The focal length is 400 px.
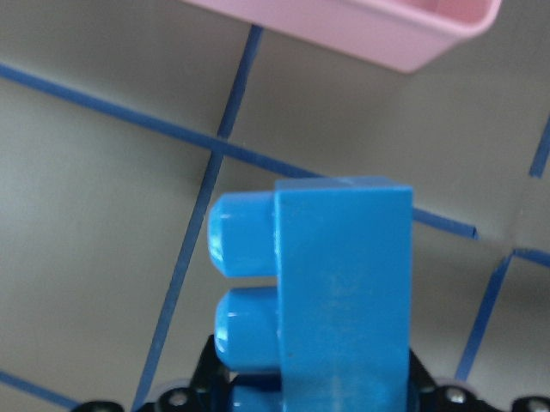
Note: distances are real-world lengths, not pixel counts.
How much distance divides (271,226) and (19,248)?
295 millimetres

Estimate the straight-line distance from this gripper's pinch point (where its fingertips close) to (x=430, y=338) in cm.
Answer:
20.2

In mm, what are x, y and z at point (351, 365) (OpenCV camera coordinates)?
(22, 48, 119)

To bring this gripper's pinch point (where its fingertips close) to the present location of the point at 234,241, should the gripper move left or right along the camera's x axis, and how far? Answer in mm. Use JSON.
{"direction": "left", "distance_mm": 26}

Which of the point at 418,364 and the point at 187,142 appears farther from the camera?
the point at 187,142

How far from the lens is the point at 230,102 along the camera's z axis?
0.316m

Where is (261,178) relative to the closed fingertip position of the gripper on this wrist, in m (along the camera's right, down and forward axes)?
(-0.026, -0.080, 0.158)

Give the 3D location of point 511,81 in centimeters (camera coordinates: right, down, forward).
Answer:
(18.3, -9.7, 31.1)

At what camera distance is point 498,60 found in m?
0.310

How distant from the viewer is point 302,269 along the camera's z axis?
0.118 metres

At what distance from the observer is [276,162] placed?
0.318 metres

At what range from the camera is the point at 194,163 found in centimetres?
32.1

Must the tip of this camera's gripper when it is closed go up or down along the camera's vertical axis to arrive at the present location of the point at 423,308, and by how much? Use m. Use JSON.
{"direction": "down", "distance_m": 0.025}

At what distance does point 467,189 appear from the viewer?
1.035ft

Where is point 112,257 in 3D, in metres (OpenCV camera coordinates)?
(-0.137, 0.043, 0.326)

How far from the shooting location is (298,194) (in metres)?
0.118

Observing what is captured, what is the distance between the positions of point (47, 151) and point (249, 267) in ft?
0.897

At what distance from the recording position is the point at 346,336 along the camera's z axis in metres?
0.118

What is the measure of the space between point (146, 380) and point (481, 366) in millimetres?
275

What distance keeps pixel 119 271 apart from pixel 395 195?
10.75 inches

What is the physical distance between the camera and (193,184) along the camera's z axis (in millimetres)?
321

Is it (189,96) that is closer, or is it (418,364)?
(418,364)

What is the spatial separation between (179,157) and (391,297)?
242 mm

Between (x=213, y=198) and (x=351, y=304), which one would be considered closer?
(x=351, y=304)

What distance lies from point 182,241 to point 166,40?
6.37 inches
